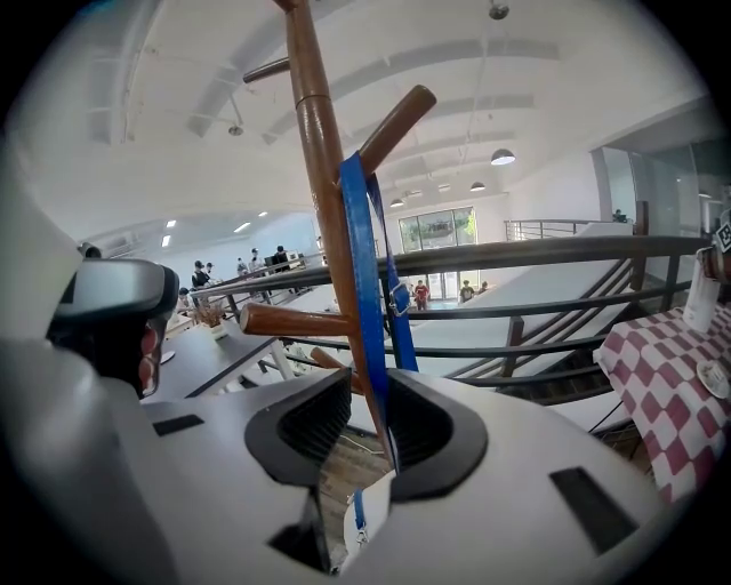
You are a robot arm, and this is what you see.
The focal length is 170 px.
From the lens, the spot at pixel column 479, row 208 is about 4.71 m away.
The spot at pixel column 503, row 331 is at a depth of 1.86 m.
In this photo, of the spot at pixel column 436, row 240 and the spot at pixel column 496, row 227, the more distant one is the spot at pixel column 436, row 240.
The range from the camera to the spot at pixel column 512, row 360 is 1.83 m.
Going straight from the spot at pixel column 496, row 227 to the spot at pixel column 503, row 331 covers 4.49 m.
The spot at pixel column 355, row 189 lies at a distance from the spot at pixel column 436, row 240 of about 6.69 m.
The estimated depth of the spot at pixel column 355, row 189 from the camera is 0.10 m.
In this image, the depth of the spot at pixel column 363, row 243 is roughly 0.10 m.
